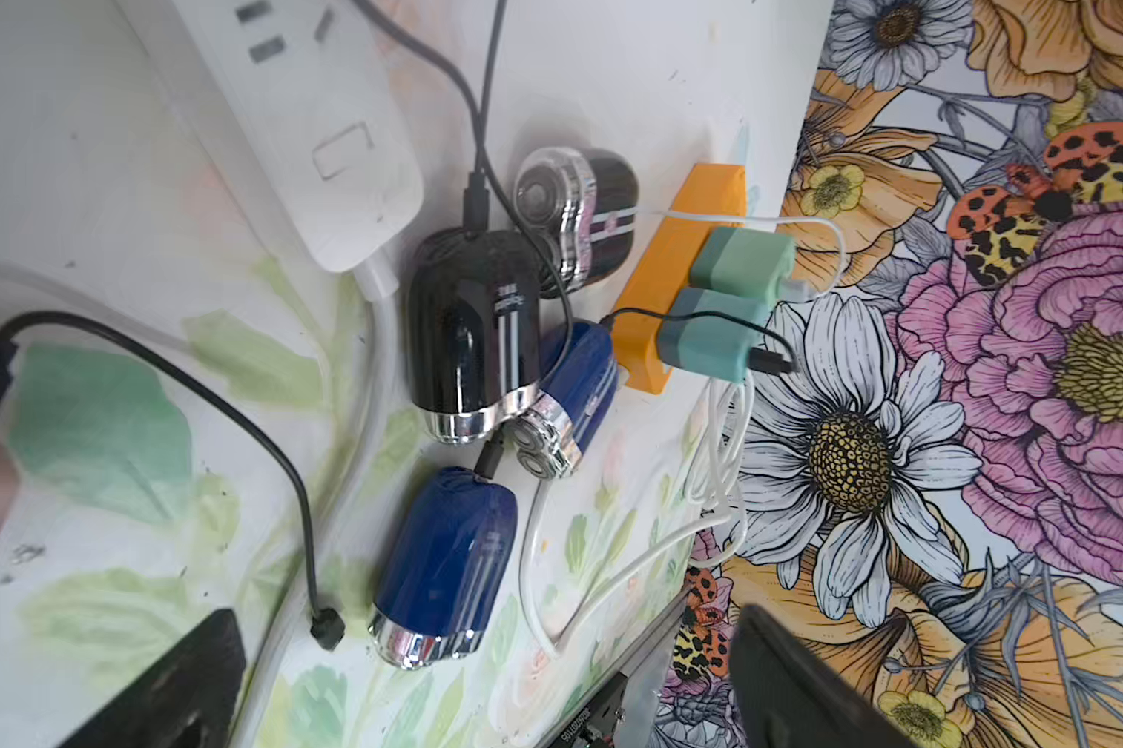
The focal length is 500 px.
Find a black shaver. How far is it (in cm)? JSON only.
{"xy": [472, 334], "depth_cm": 17.0}
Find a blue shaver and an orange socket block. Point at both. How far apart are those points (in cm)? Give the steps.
Blue shaver: pixel (450, 566), depth ≈ 19.0 cm
Orange socket block: pixel (673, 265), depth ≈ 30.4 cm
Gap across the image ≈ 17.9 cm
Depth gap = 30.4 − 19.0 = 11.4 cm
Straight-line distance = √(gap across the image² + depth gap²) = √(17.9² + 11.4²) = 21.2 cm
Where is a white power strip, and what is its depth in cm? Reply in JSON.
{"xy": [289, 80], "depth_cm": 10.8}
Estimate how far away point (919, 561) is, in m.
0.534
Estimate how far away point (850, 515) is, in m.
0.571
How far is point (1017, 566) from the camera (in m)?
0.489
